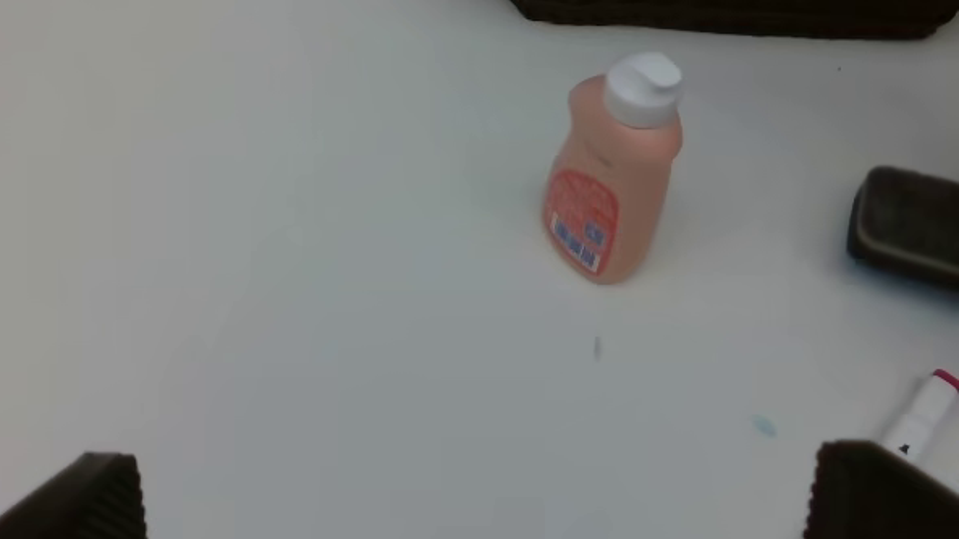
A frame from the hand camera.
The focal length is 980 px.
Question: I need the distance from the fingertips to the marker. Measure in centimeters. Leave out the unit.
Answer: 32.9

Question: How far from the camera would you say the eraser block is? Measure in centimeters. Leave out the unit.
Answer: 44.7

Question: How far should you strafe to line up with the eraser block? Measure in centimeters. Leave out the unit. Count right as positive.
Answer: +20.4

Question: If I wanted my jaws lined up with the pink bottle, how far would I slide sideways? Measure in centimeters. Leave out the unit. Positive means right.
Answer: +6.1

